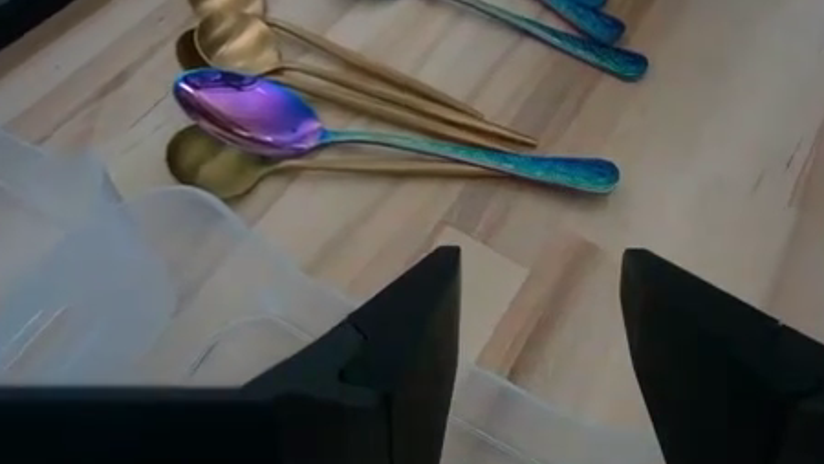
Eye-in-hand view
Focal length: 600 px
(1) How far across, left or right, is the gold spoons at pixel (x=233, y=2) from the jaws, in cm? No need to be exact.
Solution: 15 cm to the left
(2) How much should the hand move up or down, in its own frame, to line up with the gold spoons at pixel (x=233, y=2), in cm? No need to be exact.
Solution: 4 cm up
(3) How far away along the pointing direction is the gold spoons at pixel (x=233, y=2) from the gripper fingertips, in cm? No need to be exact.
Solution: about 23 cm
